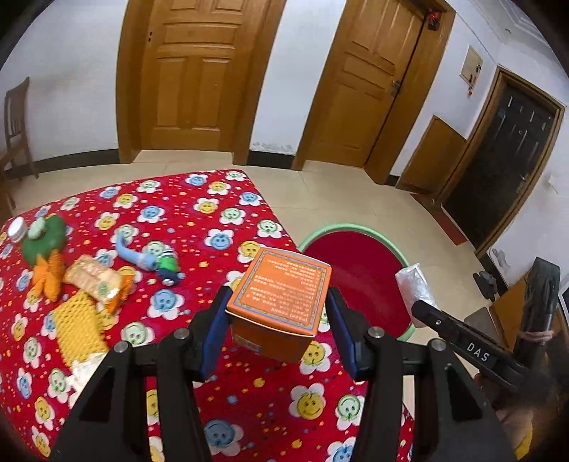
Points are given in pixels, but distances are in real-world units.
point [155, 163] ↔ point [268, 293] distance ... 1.61 m.
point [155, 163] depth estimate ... 1.32 m.
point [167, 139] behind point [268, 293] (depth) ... 1.30 m.
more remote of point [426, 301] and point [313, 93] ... Point [313, 93].
